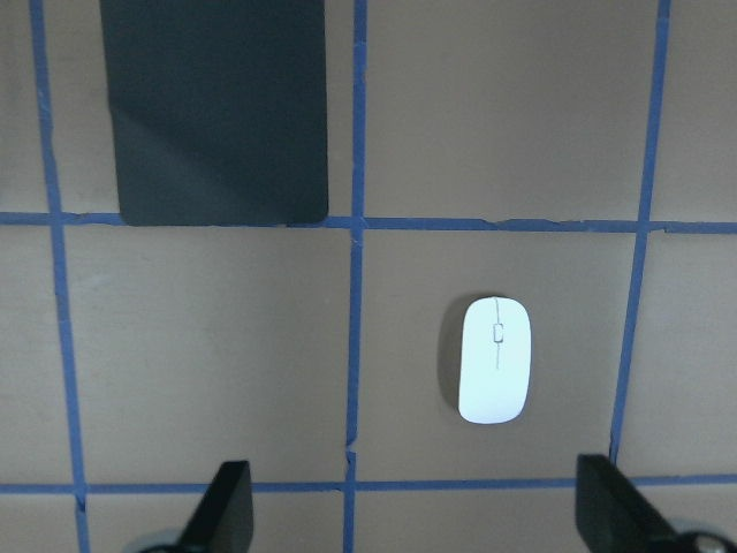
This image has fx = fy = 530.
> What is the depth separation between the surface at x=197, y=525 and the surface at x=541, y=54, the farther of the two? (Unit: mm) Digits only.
302
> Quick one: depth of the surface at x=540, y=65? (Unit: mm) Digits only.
417
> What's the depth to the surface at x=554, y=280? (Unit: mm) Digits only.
453
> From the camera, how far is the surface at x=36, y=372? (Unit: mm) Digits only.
447
